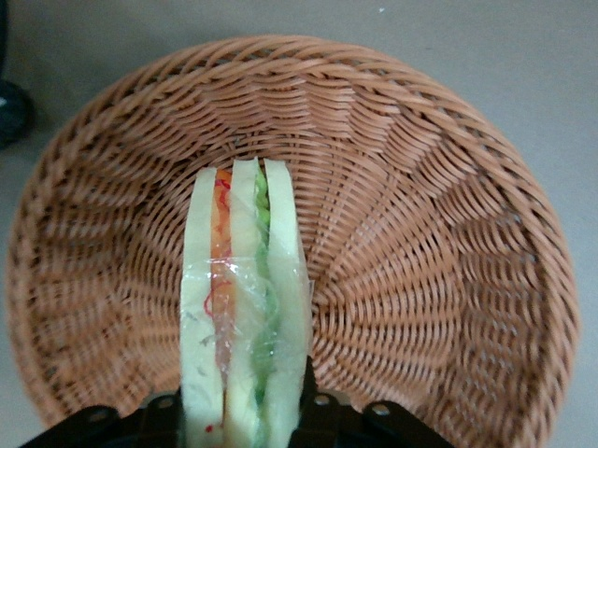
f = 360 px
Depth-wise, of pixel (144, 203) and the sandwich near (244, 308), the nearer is the sandwich near (244, 308).
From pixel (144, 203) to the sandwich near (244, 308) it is 124 mm.
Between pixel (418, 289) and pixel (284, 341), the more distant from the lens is pixel (418, 289).
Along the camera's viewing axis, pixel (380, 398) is 230 mm out.
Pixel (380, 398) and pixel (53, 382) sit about 191 mm from each other.
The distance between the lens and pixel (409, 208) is 209 mm.
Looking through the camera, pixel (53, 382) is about 199 mm away.
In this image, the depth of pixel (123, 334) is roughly 225 mm.
